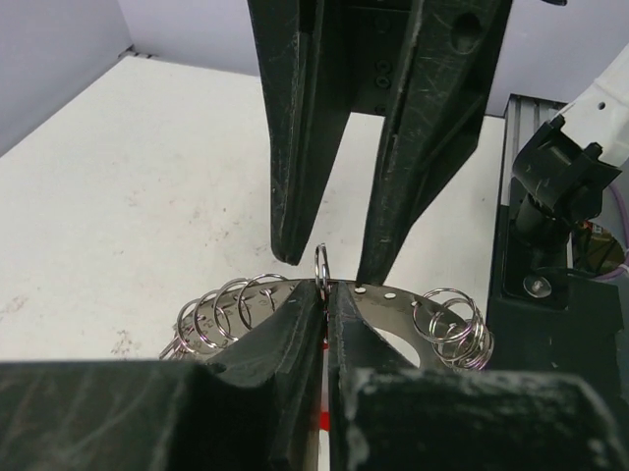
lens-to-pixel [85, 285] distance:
19 in
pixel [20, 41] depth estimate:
27 in
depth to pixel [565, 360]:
16 in
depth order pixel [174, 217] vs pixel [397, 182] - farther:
pixel [174, 217]
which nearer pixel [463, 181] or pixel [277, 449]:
pixel [277, 449]
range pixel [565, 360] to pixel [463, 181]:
11 in
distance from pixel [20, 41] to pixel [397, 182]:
31 in
